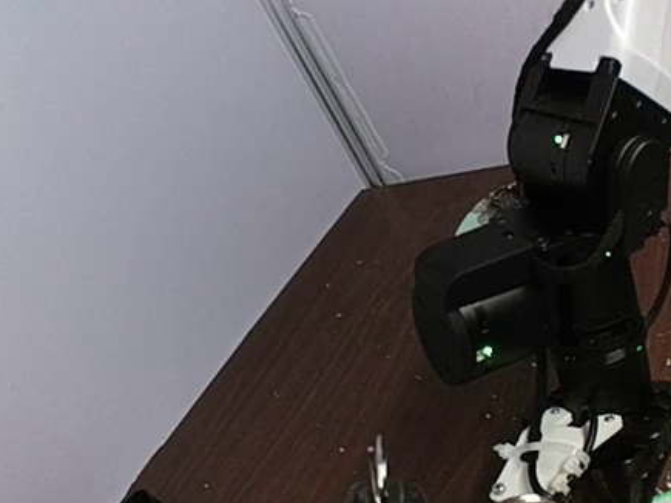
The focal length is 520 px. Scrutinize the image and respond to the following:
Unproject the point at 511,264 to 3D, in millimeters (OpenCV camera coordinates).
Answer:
(81, 6, 229)

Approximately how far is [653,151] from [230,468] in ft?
1.732

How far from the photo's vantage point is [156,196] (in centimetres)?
69.3

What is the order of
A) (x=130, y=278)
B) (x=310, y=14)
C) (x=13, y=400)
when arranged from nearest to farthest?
1. (x=13, y=400)
2. (x=130, y=278)
3. (x=310, y=14)

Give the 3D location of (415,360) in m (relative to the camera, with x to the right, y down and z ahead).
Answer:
(0.085, 0.117, 0.545)

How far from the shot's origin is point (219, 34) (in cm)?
78.3

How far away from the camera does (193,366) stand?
27.99 inches

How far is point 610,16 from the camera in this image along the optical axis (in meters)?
0.202

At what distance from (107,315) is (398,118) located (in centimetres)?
59.3

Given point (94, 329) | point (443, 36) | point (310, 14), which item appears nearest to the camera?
point (94, 329)

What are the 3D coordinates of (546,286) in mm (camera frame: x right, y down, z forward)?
(99, 17, 231)

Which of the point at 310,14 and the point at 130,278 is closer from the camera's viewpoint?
the point at 130,278

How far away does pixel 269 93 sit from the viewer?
85.2cm

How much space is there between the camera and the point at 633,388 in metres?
0.247

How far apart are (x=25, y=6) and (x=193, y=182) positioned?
13.91 inches

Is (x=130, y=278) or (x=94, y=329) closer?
(x=94, y=329)

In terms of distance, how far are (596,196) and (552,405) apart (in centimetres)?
12.3

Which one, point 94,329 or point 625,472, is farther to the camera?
point 94,329

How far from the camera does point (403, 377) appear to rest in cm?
53.5

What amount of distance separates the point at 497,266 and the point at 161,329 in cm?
56.1

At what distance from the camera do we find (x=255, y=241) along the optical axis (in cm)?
81.1

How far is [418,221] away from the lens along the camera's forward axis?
0.782 metres

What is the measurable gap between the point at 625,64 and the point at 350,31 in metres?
0.710
